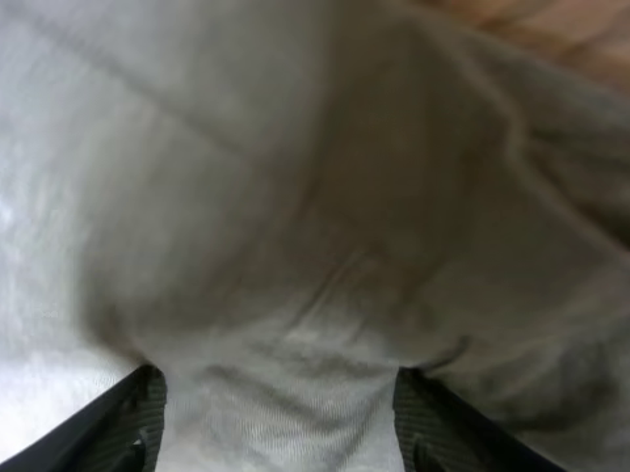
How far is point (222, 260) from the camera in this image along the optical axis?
0.296ft

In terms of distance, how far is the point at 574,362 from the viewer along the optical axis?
0.293ft

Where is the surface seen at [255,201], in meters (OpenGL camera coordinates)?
(-0.012, 0.007, -0.083)

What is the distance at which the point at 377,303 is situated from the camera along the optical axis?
0.289ft

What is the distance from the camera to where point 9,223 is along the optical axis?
0.093 m

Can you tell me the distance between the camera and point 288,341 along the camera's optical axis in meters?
0.094

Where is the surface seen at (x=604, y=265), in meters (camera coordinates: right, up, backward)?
(0.051, -0.005, -0.079)

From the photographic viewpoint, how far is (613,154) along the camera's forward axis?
0.072 m

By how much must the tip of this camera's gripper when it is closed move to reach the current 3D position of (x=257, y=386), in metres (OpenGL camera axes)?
(-0.006, -0.001, -0.007)

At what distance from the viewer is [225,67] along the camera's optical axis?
0.072 meters

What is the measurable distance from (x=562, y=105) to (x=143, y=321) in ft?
0.311

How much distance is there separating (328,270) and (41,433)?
10.9cm

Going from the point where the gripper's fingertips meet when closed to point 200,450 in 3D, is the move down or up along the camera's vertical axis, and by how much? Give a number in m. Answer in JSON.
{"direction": "down", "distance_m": 0.022}

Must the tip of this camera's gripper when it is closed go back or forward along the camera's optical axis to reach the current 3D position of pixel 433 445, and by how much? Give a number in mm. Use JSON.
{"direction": "back", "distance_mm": 18}

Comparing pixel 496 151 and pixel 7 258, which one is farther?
pixel 7 258

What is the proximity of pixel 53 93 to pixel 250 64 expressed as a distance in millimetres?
40

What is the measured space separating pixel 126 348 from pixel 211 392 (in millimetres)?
24

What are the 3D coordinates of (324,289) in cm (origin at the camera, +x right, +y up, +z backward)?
(0.2, -1.1, -8.9)

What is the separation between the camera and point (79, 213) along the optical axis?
9.0 cm

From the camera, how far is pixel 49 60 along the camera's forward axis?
2.97 inches

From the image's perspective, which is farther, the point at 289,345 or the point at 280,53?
the point at 289,345

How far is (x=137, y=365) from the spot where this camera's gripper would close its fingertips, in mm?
39

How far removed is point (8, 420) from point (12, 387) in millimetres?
15

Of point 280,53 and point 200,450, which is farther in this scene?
point 200,450

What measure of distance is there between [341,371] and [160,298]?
0.147 feet
